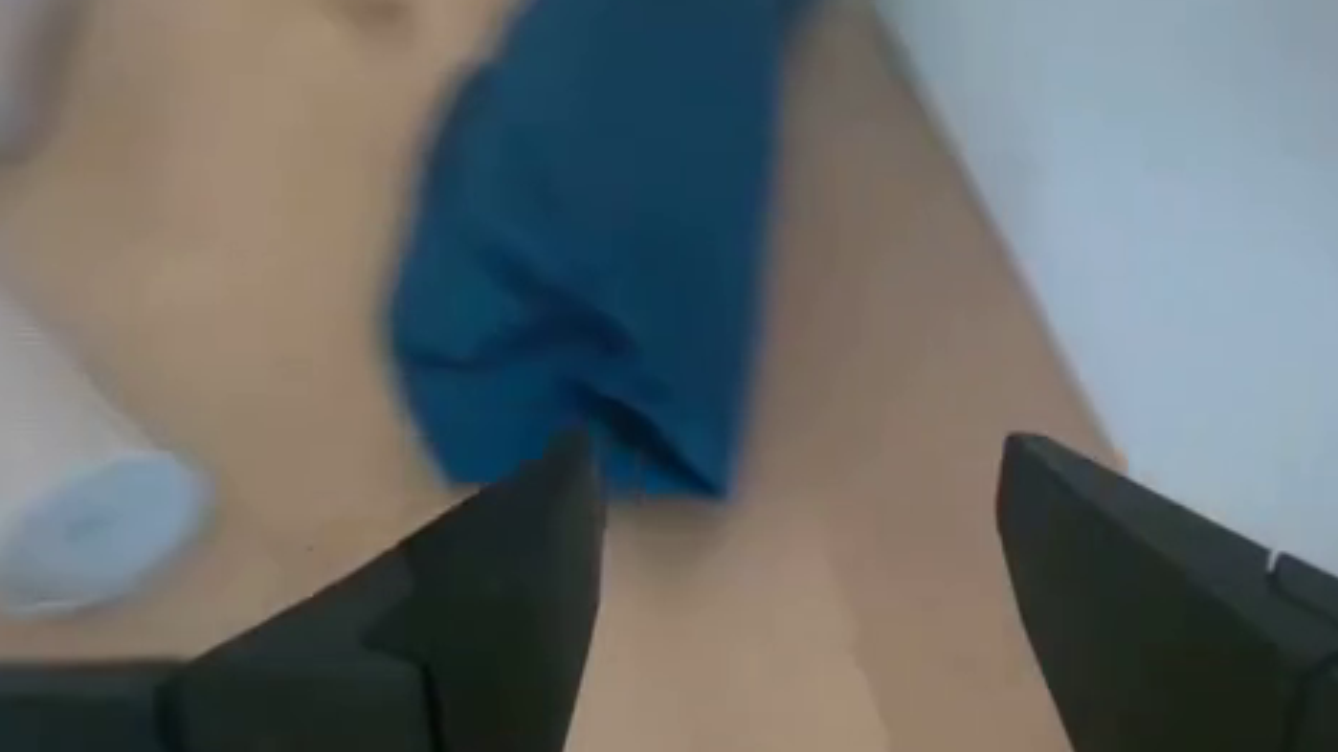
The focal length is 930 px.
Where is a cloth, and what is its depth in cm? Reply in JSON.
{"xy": [575, 288], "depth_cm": 20.8}
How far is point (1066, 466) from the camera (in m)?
0.094
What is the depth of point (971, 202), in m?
0.317
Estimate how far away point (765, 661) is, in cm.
22.8
